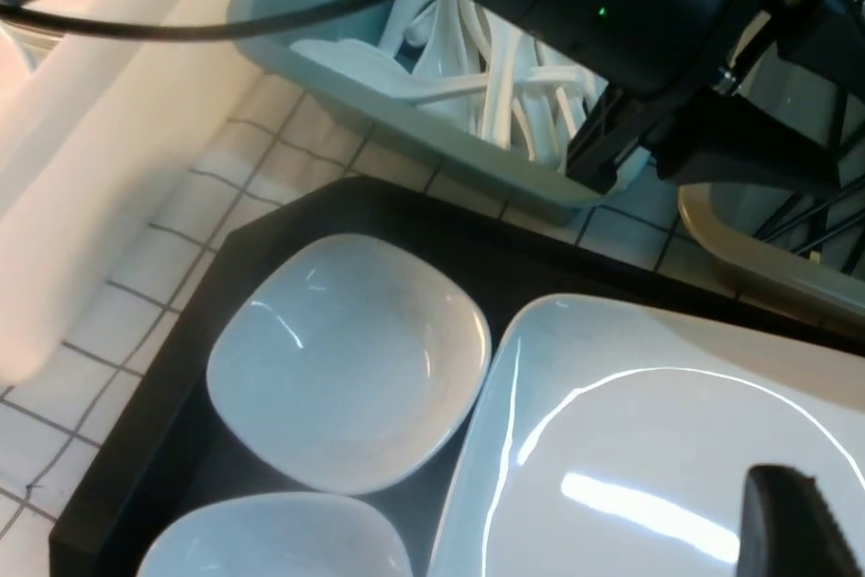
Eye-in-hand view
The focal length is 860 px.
breadth of the dish at (x=347, y=366): 4.9 in
